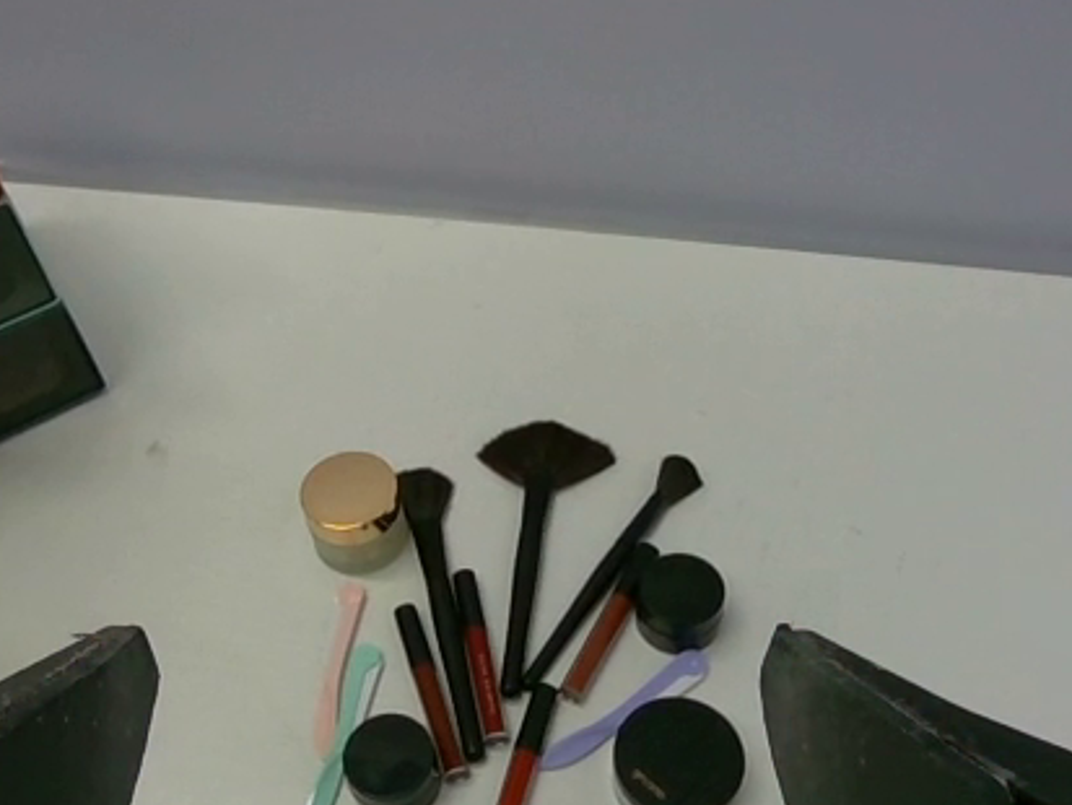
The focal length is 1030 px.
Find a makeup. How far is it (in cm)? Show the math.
Location: (681, 764)
Edges: (613, 768), (743, 768)
Size in the image = 743 − 613 = 130 px
True size ≈ 6.0 cm
Depth = focal length × true size ÷ size in the image = 1030 × 6.0 ÷ 130 = 47.5 cm
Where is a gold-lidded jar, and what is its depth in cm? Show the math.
Location: (346, 494)
Edges: (340, 456), (368, 569)
Size in the image = √((368 − 340)² + (569 − 456)²) = 116 px
True size ≈ 6.7 cm
Depth = focal length × true size ÷ size in the image = 1030 × 6.7 ÷ 116 = 59.5 cm
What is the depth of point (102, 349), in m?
0.730
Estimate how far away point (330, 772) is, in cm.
52.3
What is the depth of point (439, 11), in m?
0.689
